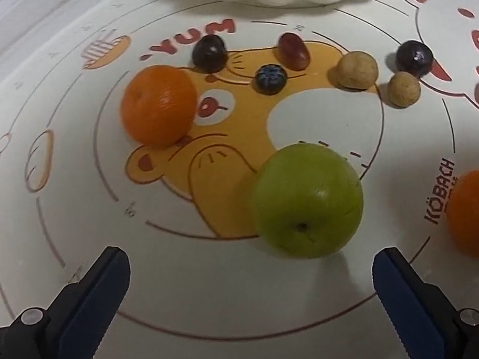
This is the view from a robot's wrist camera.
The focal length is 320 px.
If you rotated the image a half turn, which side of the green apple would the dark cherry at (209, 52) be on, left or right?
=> Right.
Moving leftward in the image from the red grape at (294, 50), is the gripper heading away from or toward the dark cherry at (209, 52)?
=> Toward.
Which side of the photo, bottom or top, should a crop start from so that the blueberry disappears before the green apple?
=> Top.
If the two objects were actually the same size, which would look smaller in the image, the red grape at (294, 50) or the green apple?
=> The red grape.
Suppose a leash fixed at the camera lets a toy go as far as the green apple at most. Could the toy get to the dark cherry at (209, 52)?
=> No.
